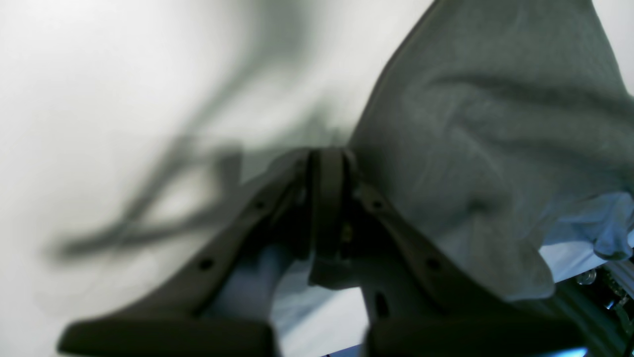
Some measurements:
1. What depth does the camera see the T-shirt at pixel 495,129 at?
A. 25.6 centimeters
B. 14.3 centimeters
B
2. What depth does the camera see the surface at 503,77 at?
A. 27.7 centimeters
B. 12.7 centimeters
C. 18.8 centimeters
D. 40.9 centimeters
B
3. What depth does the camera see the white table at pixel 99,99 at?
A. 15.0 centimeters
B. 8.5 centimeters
B
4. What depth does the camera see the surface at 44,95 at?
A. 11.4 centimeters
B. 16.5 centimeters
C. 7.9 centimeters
C
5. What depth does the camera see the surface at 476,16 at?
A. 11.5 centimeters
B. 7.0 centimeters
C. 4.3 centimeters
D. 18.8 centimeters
A
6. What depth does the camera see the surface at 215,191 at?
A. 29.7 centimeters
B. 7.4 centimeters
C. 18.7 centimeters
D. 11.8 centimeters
D
